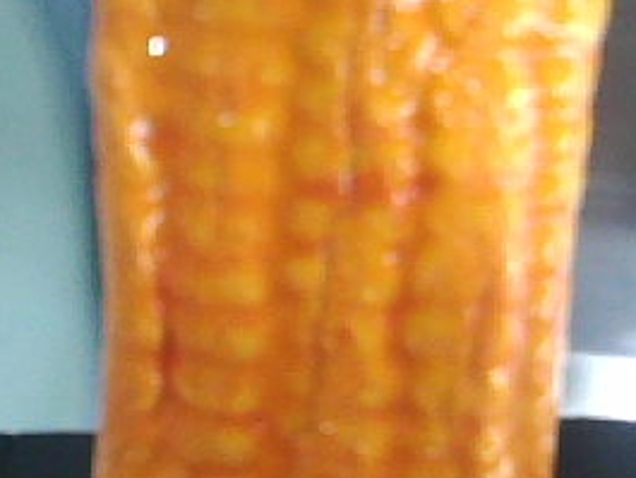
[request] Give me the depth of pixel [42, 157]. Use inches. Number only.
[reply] 6.8
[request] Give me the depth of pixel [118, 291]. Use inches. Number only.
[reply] 3.7
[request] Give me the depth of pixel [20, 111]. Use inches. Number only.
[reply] 7.0
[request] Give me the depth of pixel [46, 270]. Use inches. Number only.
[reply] 7.3
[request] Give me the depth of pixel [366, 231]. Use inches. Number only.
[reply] 3.5
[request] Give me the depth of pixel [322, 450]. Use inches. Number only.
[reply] 3.6
